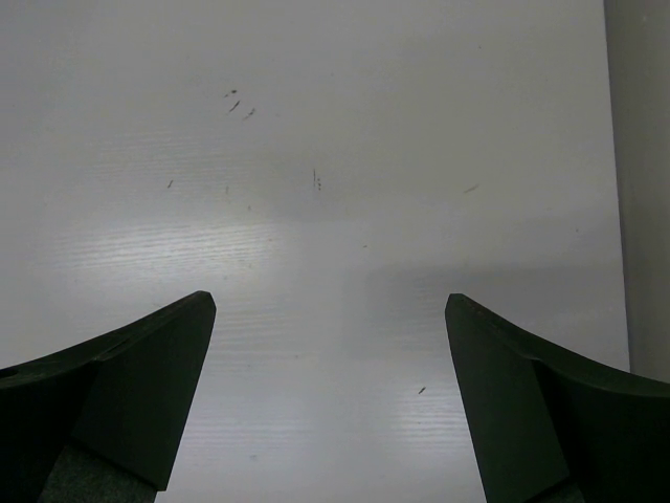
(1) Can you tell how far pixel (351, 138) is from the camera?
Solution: 12.6 inches.
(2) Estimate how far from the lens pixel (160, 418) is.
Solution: 4.3 inches.
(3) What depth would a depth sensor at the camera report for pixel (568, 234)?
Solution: 12.3 inches.
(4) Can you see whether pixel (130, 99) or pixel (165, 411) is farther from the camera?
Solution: Pixel (130, 99).
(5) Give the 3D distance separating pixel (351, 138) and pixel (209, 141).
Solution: 4.4 inches.
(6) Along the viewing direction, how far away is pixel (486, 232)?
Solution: 12.4 inches.
